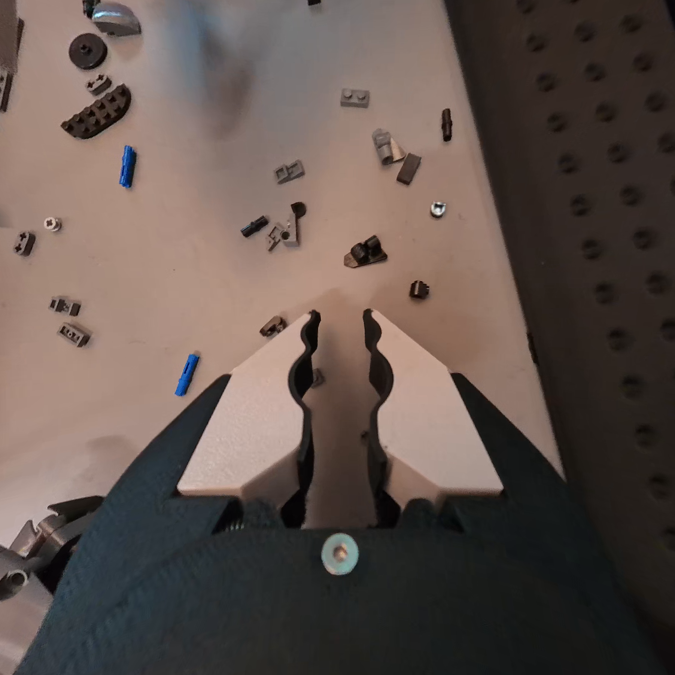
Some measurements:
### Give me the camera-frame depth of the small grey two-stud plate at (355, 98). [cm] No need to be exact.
18

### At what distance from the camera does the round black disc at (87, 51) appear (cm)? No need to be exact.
20

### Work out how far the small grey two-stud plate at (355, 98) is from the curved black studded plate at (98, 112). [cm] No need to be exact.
16

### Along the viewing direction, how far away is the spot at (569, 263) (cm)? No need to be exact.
14

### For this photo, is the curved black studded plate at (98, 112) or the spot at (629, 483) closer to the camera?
spot at (629, 483)

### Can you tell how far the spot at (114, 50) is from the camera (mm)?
201

